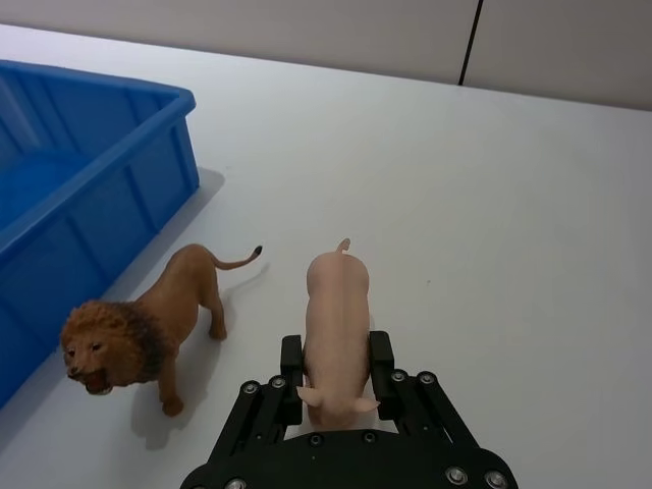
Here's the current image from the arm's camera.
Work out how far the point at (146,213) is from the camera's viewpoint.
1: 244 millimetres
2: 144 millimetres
1
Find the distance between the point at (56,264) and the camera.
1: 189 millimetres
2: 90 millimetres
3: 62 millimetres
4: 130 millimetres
1
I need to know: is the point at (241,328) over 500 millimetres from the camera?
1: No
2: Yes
1
